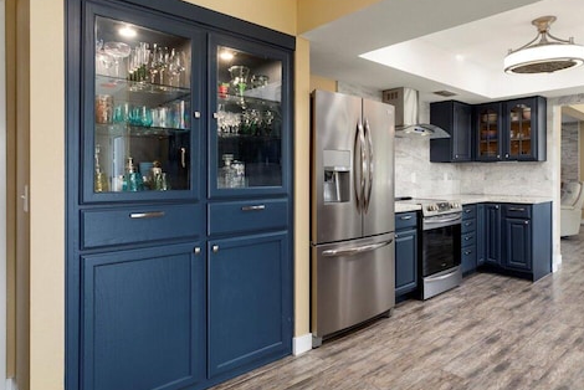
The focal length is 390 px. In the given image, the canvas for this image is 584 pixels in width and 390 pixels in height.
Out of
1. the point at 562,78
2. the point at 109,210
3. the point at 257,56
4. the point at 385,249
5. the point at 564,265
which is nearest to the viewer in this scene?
the point at 109,210

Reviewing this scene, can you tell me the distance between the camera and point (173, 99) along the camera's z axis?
2.24 metres

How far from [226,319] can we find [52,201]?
1136 millimetres

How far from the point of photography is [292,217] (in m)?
2.71

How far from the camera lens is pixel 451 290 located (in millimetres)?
4153

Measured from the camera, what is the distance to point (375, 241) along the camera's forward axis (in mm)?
3186

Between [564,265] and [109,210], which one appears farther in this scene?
[564,265]

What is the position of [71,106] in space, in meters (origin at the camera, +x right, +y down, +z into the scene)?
(-1.00, -0.41, 1.83)

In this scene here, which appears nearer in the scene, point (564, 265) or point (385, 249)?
point (385, 249)

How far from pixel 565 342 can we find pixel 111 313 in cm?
307

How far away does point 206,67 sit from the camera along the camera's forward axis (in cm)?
226

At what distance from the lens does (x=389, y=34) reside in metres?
2.63

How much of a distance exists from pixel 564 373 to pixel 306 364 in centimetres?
163

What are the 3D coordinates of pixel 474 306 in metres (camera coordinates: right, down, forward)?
(1.73, 1.05, 3.65)

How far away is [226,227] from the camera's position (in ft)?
7.74

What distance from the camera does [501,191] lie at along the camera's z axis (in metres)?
5.40

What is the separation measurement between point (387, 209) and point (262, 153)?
125cm

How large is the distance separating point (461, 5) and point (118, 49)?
1.89 metres

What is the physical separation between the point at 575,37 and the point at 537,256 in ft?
7.78

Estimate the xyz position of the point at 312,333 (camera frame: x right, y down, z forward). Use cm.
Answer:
(15, 100, 285)

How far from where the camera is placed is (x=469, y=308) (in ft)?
11.7

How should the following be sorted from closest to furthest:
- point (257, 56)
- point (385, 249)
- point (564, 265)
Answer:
point (257, 56), point (385, 249), point (564, 265)

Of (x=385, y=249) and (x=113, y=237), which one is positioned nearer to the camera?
(x=113, y=237)
